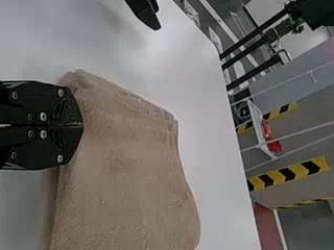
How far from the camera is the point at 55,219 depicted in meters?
0.20

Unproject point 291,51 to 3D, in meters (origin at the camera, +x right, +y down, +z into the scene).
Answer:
(4.813, -2.851, 8.872)

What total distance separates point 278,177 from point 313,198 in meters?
0.64

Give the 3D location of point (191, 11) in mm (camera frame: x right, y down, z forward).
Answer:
(424, -2002, 3957)

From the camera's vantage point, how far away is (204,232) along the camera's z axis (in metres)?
0.35

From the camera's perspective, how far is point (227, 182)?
467 millimetres

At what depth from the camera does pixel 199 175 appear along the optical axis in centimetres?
40.5

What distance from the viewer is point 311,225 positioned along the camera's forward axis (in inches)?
146.48

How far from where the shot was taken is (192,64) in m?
0.61

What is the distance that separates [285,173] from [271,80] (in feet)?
3.54

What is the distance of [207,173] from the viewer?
42.6 cm

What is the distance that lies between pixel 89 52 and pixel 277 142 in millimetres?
2011

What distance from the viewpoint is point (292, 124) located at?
7.079ft

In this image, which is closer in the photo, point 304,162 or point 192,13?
point 304,162

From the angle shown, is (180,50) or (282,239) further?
(282,239)

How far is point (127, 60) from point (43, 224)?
0.28 meters

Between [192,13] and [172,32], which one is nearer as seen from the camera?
[172,32]

